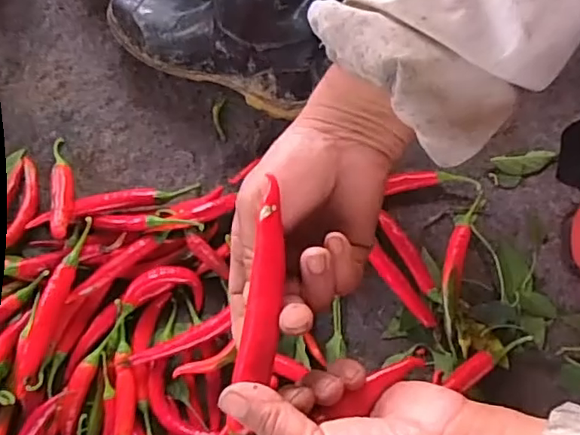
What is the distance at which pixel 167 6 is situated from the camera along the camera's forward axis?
2.072 ft

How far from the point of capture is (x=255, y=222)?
12.53 inches

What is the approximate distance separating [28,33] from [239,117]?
0.927ft

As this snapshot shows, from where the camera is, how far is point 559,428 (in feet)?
0.84

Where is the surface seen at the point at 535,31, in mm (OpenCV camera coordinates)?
(118, -89, 277)

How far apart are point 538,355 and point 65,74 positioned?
0.59 meters

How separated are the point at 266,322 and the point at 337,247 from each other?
0.06 m

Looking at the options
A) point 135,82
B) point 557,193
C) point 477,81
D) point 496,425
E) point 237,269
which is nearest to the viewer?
point 496,425

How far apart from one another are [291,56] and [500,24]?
0.29 m

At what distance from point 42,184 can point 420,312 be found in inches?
17.26

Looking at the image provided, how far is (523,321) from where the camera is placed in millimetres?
558

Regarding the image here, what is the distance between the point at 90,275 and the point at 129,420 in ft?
0.51

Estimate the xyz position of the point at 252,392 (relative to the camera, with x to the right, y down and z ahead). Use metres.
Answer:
(-0.019, 0.091, 0.301)

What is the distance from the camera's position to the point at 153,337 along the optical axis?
0.58 metres

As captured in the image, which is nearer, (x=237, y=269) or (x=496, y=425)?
(x=496, y=425)

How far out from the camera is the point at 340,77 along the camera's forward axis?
329 mm

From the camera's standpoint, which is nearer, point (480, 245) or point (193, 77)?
point (480, 245)

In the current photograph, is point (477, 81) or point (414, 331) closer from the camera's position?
point (477, 81)

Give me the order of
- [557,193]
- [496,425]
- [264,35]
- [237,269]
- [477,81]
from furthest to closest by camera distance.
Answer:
[557,193] > [264,35] > [237,269] > [477,81] > [496,425]

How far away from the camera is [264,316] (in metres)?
0.31

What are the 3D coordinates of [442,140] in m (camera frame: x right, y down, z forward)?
(0.080, -0.041, 0.304)

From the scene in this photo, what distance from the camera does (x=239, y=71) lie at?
0.59 m

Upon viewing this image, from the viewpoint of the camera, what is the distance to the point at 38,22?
0.69m
